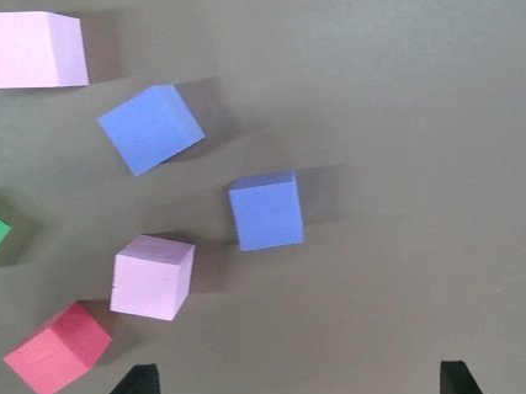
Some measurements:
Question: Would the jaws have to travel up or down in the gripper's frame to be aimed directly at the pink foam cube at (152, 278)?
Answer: For pointing at the pink foam cube at (152, 278), the required vertical shift in the tool frame is down.

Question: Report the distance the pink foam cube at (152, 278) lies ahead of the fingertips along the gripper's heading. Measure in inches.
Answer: Something like 11.4 inches.

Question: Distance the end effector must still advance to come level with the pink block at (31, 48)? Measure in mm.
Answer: Approximately 259 millimetres.

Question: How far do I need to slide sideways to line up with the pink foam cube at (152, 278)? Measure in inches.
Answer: 6.3 inches left or so.

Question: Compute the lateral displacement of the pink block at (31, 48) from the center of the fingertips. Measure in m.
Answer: Roughly 0.242 metres left for the pink block at (31, 48).

